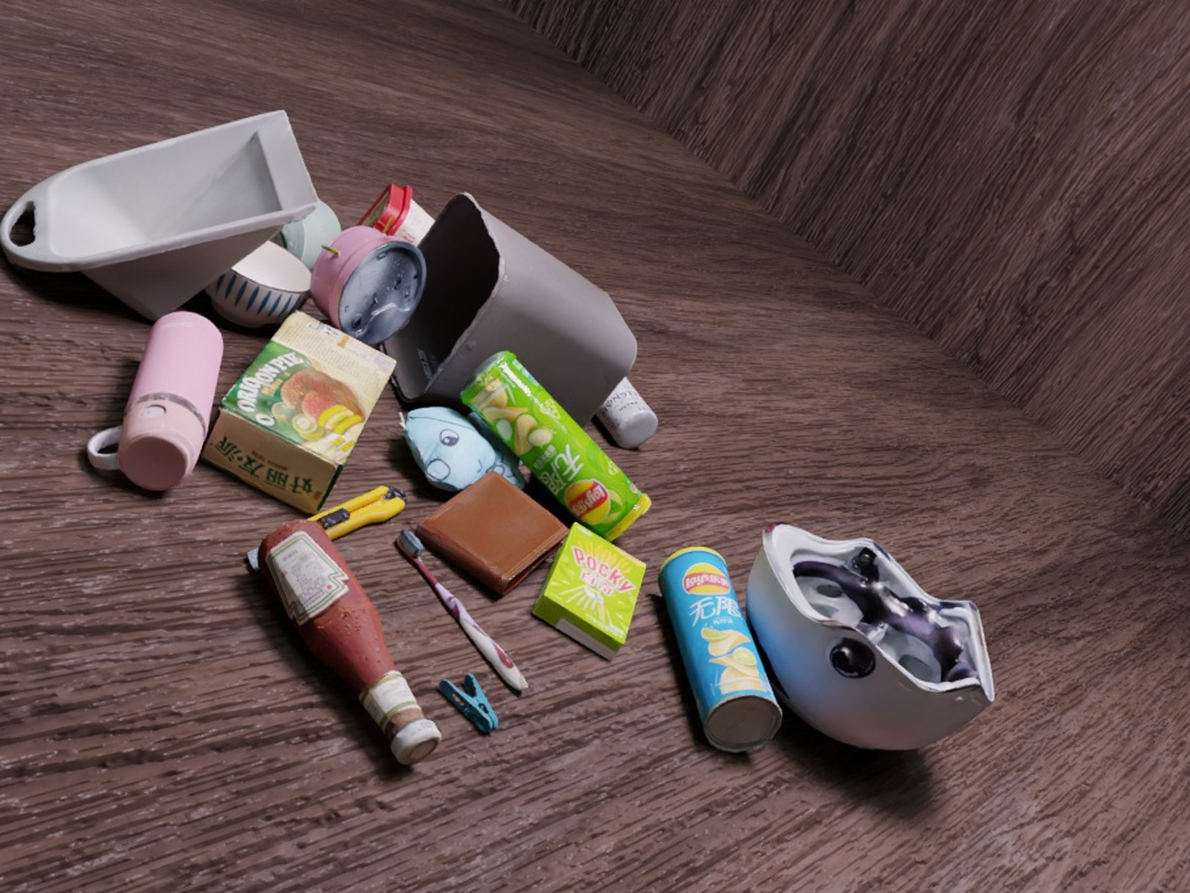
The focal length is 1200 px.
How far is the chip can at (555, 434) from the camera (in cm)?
121.7
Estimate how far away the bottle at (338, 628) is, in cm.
87.4
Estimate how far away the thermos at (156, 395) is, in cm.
99.7
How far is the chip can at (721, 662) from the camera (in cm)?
112.2
